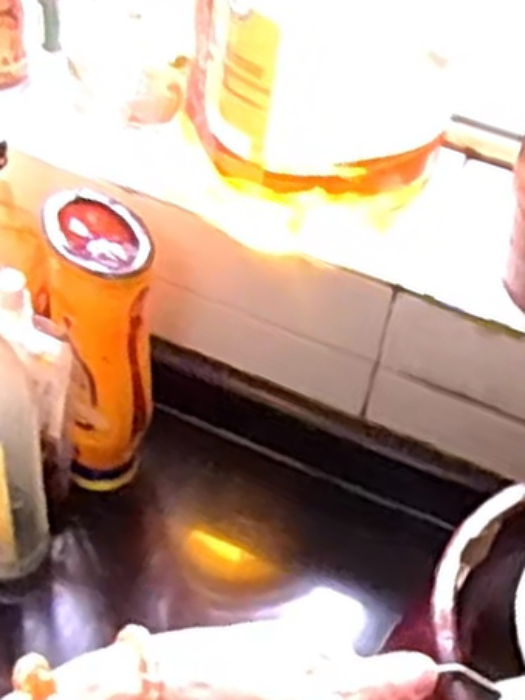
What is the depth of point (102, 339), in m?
0.664
